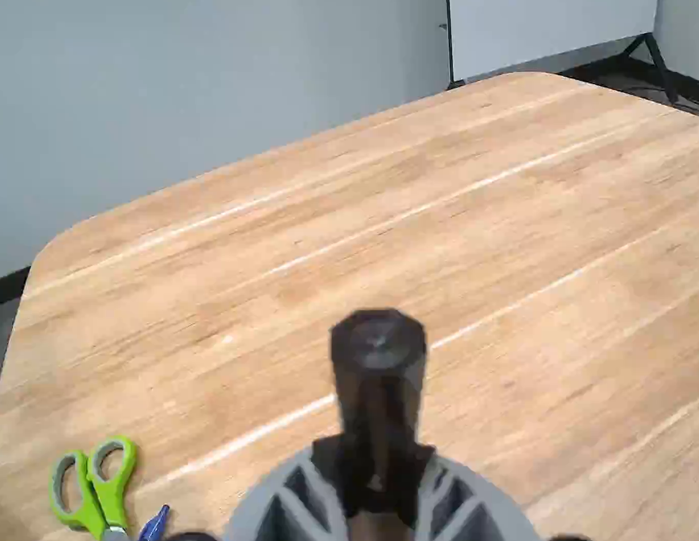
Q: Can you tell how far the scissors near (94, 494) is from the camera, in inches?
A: 14.2in
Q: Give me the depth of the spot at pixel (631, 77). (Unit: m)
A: 2.587m
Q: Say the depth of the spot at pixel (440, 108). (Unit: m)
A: 0.840m
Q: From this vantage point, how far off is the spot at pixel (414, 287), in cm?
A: 50.3cm
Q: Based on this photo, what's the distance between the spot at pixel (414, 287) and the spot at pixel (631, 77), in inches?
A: 109.1in
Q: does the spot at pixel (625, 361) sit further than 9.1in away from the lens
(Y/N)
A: Y
